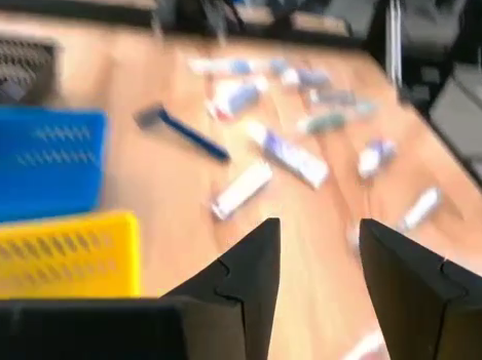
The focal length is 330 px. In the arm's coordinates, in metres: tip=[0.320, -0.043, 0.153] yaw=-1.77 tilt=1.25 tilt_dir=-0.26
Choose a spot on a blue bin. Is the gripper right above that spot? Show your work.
Blue bin: pixel (32, 148)
Going straight down, the gripper lands: below the picture
Offset right in the picture ≈ -0.226 m
Offset up in the picture ≈ 0.173 m
Picture right, in the arm's axes = (cos(yaw), sin(yaw)) = (cos(-1.77), sin(-1.77)) = (-0.198, -0.980)
Picture up, in the arm's axes = (-sin(yaw), cos(yaw)) = (0.980, -0.198)
Move = offset right × picture right + offset up × picture up = -0.226 × (-0.198, -0.980) + 0.173 × (0.980, -0.198) = (0.214, 0.187) m
New position = tip + move = (0.320, -0.043) + (0.214, 0.187) = (0.534, 0.144) m
Length of the move = √(0.214² + 0.187²) = 0.284 m
Lined up (within 0.02 m)? 0.284 ≥ 0.02, so no
